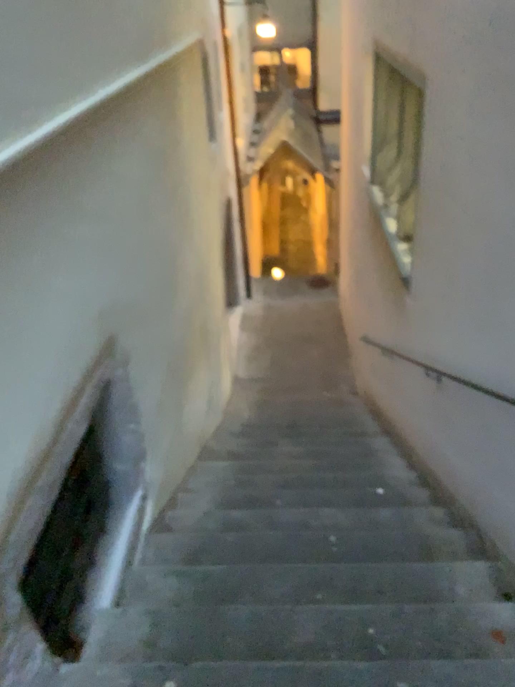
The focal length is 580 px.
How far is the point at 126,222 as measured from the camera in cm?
267

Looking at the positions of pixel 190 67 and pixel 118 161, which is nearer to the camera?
pixel 118 161

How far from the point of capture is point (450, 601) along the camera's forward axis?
2.26m

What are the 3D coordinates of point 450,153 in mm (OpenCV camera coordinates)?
(998, -940, 2973)

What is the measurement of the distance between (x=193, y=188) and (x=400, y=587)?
127 inches

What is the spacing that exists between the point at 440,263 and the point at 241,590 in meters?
2.02

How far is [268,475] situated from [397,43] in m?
3.30

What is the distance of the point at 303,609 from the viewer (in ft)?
7.36

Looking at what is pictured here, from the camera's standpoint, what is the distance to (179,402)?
3816 millimetres

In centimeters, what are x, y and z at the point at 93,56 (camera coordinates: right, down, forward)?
(-65, -111, 231)

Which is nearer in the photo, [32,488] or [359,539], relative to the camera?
[32,488]

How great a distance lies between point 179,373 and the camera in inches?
149

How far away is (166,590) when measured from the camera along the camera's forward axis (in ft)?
8.04

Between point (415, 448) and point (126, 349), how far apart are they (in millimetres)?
2397

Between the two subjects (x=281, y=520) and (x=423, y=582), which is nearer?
(x=423, y=582)

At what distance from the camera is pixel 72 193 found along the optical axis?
203 centimetres

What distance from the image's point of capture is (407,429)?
4.47 m

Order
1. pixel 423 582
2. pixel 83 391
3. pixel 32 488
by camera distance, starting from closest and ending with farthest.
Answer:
1. pixel 32 488
2. pixel 83 391
3. pixel 423 582

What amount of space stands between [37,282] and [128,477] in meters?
1.33

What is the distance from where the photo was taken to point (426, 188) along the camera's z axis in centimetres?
352

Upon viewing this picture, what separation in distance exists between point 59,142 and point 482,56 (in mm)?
1774

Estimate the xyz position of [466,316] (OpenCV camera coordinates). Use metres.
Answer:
(1.02, -0.09, 2.79)

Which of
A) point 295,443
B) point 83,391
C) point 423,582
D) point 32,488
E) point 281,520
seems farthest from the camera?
point 295,443
